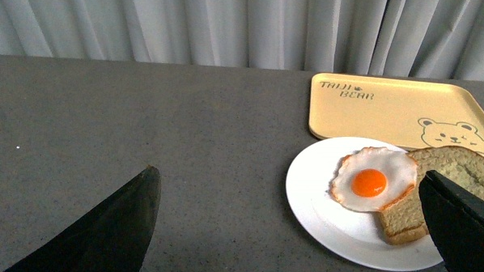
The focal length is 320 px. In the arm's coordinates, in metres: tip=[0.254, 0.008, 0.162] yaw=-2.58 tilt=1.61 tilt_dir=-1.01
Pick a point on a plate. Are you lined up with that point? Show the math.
Plate: at (324, 212)
Spot straight below the gripper: below the image
Gap right in the image ~ 0.077 m
Gap up in the image ~ 0.202 m
Image right, in the arm's axes = (cos(yaw), sin(yaw)) = (cos(-2.58), sin(-2.58)) = (-0.846, -0.533)
Image up, in the arm's axes = (-sin(yaw), cos(yaw)) = (0.533, -0.846)
Move = gap right * image right + gap up * image up = 0.077 * (-0.846, -0.533) + 0.202 * (0.533, -0.846) = (0.043, -0.212) m
Goal = tip + move = (0.254, 0.008) + (0.043, -0.212) = (0.297, -0.204) m
Length of the move = sqrt(0.043**2 + (-0.212)**2) = 0.216 m
Lined up (within 0.02 m)? 0.216 >= 0.02, so no
